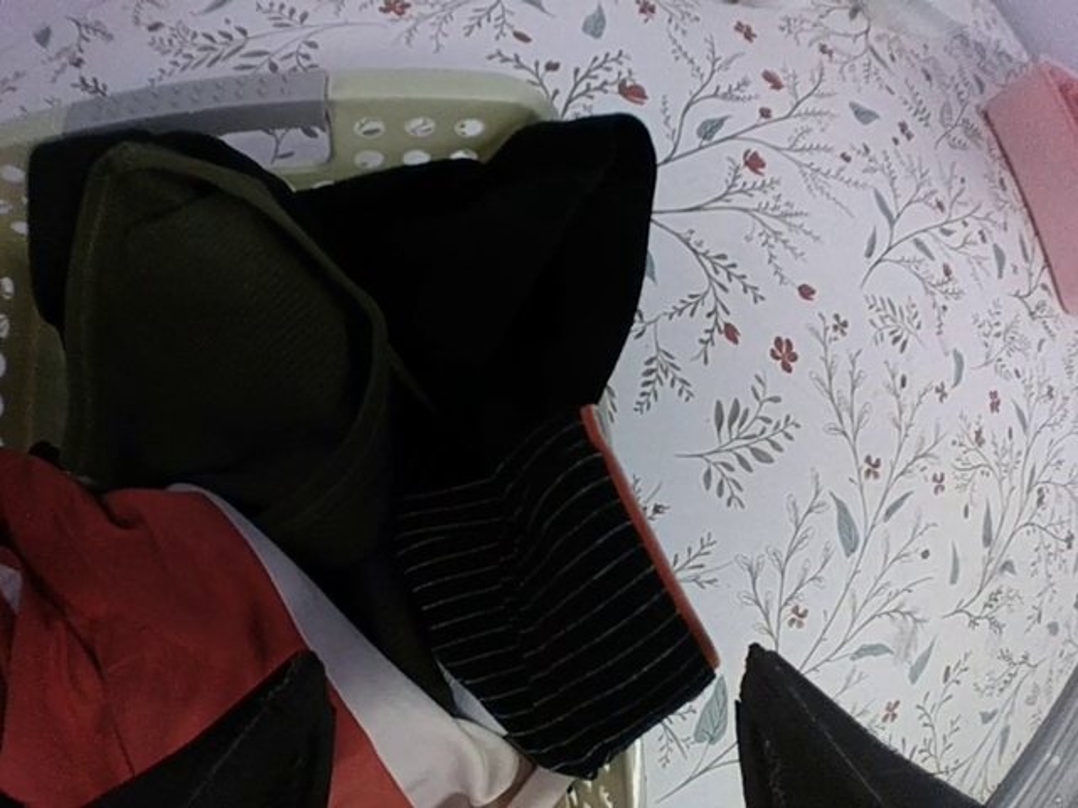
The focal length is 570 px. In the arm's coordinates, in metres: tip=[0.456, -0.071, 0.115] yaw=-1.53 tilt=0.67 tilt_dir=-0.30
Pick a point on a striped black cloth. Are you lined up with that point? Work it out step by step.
Striped black cloth: pixel (551, 613)
Spot straight below the gripper: (504, 646)
Offset right in the picture ≈ 0.009 m
Offset up in the picture ≈ 0.009 m
Picture right, in the arm's axes = (cos(yaw), sin(yaw)) = (cos(-1.53), sin(-1.53)) = (0.041, -0.999)
Picture up, in the arm's axes = (-sin(yaw), cos(yaw)) = (0.999, 0.041)
Move = offset right × picture right + offset up × picture up = 0.009 × (0.041, -0.999) + 0.009 × (0.999, 0.041) = (0.009, -0.009) m
Goal = tip + move = (0.456, -0.071) + (0.009, -0.009) = (0.465, -0.080) m
Distance to move = √(0.009² + (-0.009)²) = 0.013 m
Lined up (within 0.02 m)? 0.013 < 0.02, so yes
